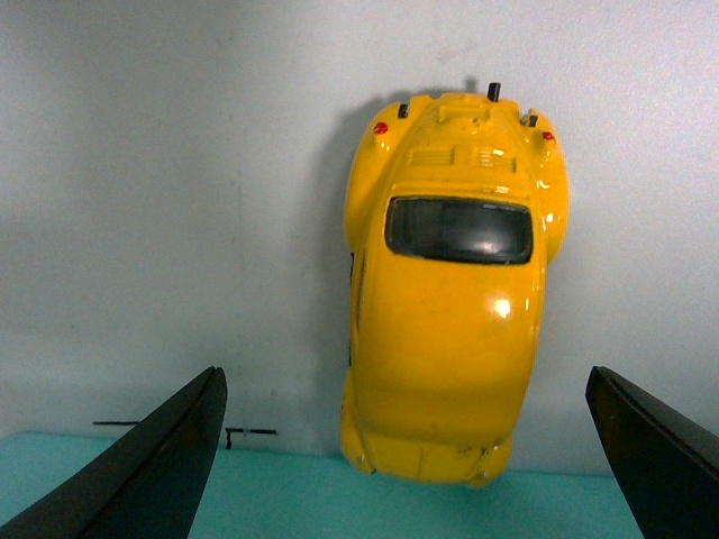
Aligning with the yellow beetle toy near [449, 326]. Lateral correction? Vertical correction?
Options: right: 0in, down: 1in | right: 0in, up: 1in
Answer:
right: 0in, up: 1in
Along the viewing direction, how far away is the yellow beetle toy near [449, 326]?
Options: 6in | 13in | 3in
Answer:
3in
